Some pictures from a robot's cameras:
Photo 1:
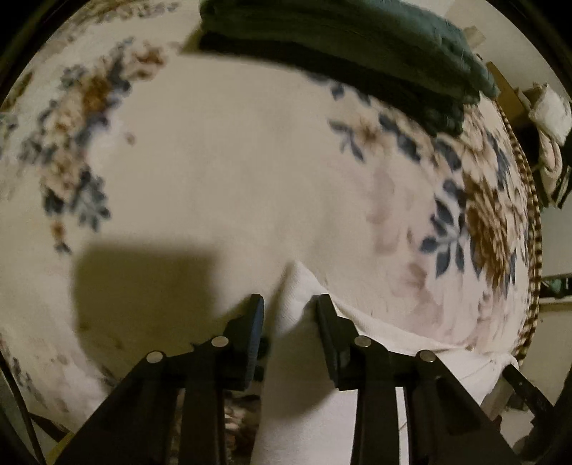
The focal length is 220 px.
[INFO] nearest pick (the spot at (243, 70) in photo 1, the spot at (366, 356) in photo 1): The spot at (366, 356) in photo 1
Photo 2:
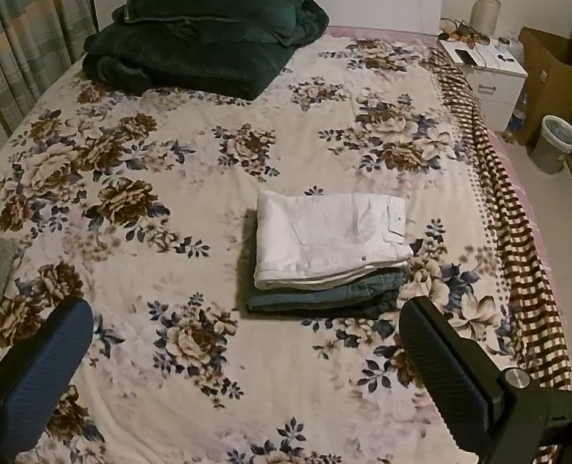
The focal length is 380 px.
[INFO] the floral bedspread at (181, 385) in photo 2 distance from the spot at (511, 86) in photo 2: 1863 mm
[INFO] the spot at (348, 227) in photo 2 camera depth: 695 mm
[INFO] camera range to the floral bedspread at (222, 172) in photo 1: 116 mm
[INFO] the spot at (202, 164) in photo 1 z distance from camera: 114 mm
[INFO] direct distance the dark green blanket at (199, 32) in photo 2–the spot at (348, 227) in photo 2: 901 mm
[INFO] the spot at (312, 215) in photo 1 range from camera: 124 mm
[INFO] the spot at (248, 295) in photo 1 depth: 111 mm
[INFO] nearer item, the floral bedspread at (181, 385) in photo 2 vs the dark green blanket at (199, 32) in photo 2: The floral bedspread
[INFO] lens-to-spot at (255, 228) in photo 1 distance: 116 mm
